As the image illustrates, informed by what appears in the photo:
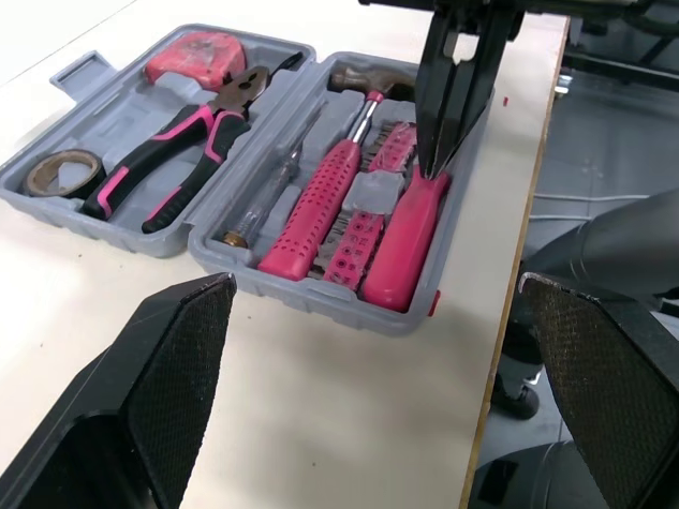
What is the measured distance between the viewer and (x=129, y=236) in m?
0.205

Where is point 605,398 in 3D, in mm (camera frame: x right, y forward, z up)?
(46, 72, -25)

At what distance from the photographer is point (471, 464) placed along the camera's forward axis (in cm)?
16.8

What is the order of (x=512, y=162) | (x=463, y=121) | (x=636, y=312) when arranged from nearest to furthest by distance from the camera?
(x=636, y=312) < (x=463, y=121) < (x=512, y=162)

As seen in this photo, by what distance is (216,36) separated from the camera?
0.315 metres

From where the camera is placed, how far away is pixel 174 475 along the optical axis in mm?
69

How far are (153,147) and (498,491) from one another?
374 millimetres

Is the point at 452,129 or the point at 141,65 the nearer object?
the point at 452,129

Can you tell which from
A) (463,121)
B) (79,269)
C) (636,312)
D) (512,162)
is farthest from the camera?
(512,162)

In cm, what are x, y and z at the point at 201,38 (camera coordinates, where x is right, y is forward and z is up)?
(-10.4, 31.4, 16.3)

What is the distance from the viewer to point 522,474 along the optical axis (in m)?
0.334

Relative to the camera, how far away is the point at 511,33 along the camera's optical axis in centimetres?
17.6

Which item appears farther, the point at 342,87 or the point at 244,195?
the point at 342,87

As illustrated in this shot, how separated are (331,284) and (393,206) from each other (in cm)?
5.9

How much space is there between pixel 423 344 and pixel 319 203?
88 millimetres

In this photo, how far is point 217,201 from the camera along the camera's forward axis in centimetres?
21.9

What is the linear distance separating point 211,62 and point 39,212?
153 mm

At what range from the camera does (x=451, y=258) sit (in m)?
0.224

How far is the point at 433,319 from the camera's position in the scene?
20.2cm

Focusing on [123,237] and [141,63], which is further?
[141,63]

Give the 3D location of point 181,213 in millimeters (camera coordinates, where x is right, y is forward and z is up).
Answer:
(-81, 215, 21)

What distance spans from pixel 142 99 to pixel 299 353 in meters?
0.214

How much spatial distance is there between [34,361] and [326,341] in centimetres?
12.9
